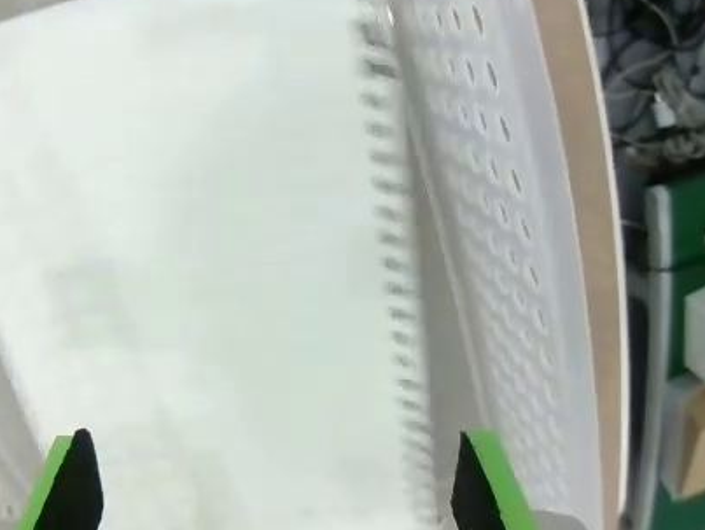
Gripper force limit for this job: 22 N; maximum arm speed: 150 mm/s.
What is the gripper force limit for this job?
The gripper force limit is 22 N.
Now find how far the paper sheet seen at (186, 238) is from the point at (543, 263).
10.9 centimeters.
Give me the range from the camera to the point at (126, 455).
22.1 centimeters.
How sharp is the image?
The image is blurry, especially over the white page.
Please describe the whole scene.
A large white page with a row of binding holes along its right edge fills much of the view and sits in a white container with perforated sides. Two gripper fingers in black and bright green reach in from the bottom corners. On the right, past a brown strip, there are tangled cables and some green, white and tan objects.
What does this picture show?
It shows a close view from above of a white page with a row of holes along one edge, lying in a white perforated container, with two black and green gripper fingers at the bottom.
